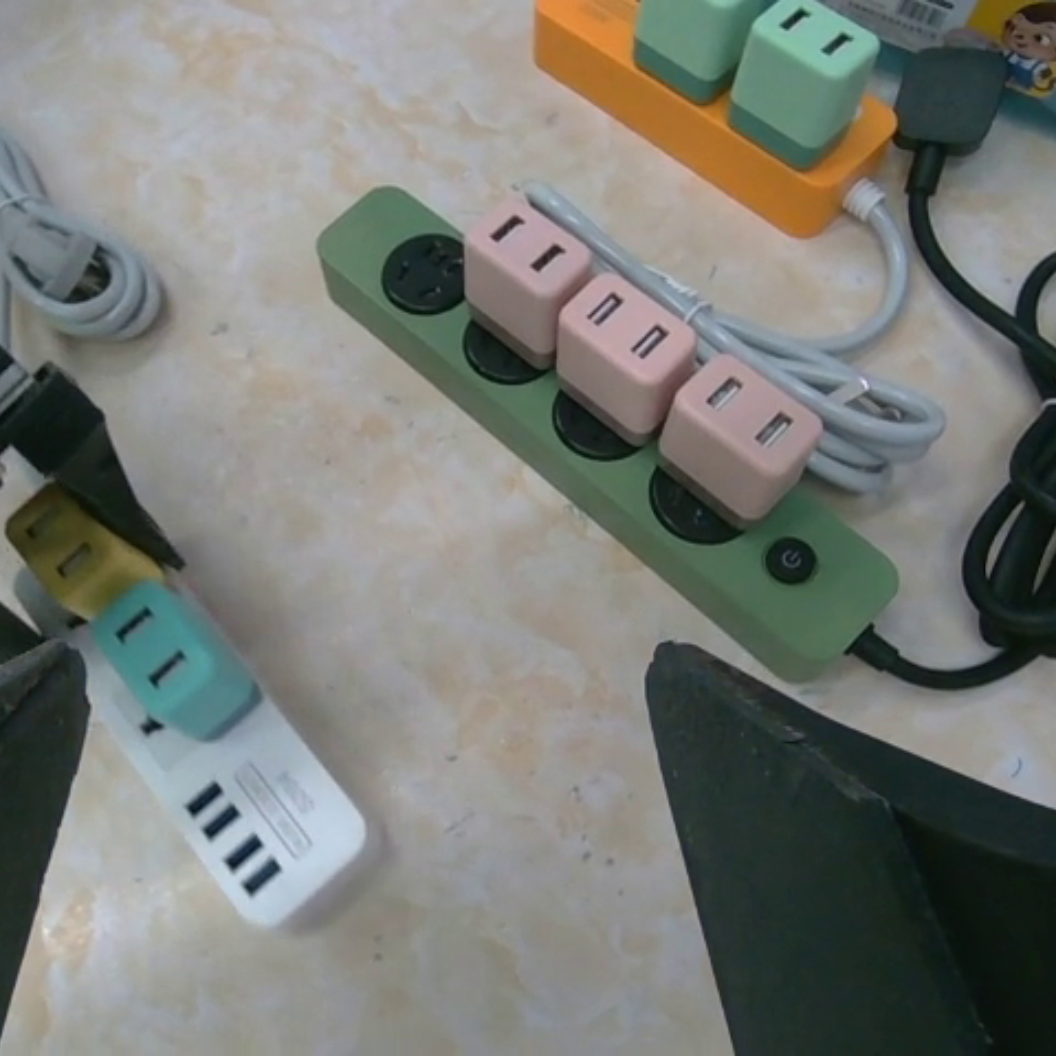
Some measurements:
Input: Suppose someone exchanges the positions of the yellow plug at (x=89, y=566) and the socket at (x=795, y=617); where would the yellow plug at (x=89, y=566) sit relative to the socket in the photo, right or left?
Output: right
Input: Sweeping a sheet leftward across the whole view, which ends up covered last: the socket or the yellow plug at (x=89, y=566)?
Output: the yellow plug
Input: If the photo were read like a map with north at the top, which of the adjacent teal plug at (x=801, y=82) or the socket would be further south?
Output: the socket
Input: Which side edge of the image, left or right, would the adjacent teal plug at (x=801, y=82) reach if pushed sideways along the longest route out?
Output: left
